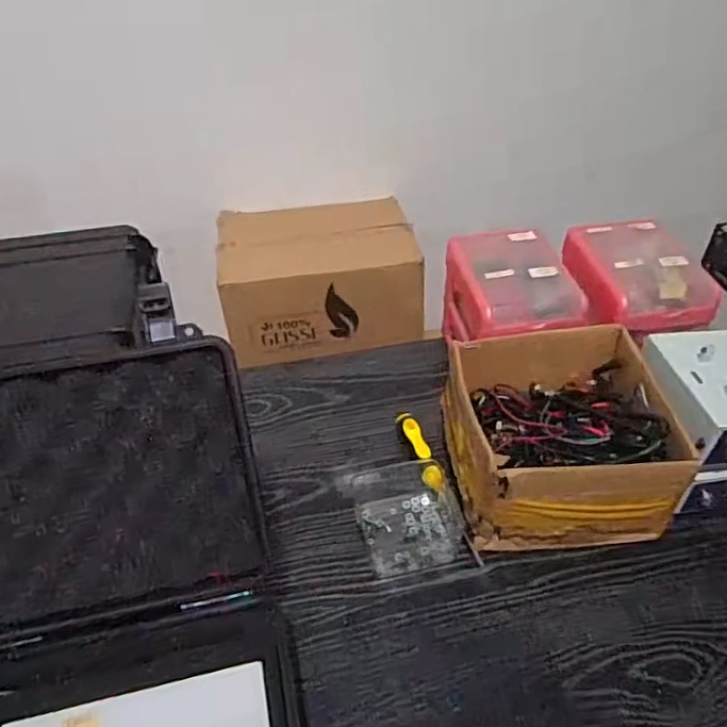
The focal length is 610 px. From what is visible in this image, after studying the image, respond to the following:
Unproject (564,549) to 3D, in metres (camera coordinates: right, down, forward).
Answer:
(0.211, 0.198, 0.628)

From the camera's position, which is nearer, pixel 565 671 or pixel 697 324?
pixel 565 671

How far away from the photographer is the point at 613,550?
0.632 meters

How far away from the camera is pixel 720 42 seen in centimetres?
86.8

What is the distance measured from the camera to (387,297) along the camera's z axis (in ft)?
3.592

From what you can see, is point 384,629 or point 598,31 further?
point 598,31

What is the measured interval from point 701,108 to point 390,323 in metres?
0.565

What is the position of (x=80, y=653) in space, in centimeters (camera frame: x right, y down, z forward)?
(-23.3, 24.1, 49.0)

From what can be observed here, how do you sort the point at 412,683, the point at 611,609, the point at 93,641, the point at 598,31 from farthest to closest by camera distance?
the point at 598,31, the point at 611,609, the point at 412,683, the point at 93,641

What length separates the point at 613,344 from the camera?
71.1 centimetres

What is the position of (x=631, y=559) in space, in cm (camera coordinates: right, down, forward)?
(28.6, 21.2, 63.9)

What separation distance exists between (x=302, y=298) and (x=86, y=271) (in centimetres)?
50.0

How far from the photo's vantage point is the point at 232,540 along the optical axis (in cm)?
53.2

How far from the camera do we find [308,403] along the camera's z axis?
82.5 cm

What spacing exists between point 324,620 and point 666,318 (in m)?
0.520

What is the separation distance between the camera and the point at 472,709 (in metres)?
0.538

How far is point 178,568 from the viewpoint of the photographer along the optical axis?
520 millimetres

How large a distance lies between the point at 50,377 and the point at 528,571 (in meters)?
0.484

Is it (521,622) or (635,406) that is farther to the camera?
(635,406)

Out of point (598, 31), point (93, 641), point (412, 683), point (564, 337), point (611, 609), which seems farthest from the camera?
point (598, 31)

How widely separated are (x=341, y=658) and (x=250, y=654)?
9.2 centimetres

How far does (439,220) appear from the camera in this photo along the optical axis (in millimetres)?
1138

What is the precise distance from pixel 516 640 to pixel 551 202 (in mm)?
744
